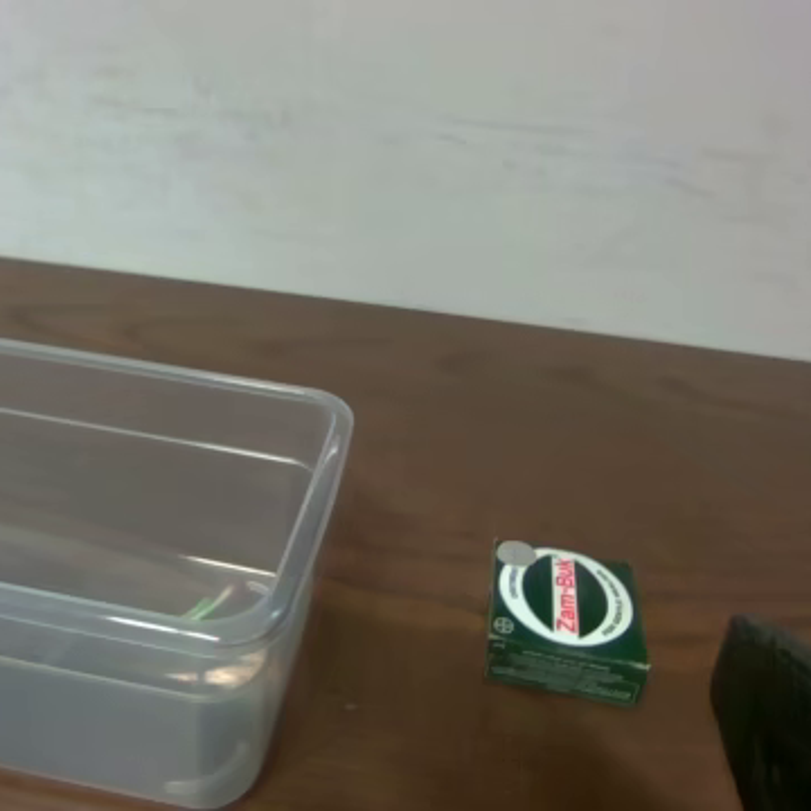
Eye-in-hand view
Keeping the green Zam-Buk box near column 566, row 629 still, would the gripper need to go left to be in line with it? (yes/no)
Answer: No
Advancing 30 centimeters: do the gripper fingertips pass the green Zam-Buk box near column 566, row 629? (yes/no)
Answer: Yes
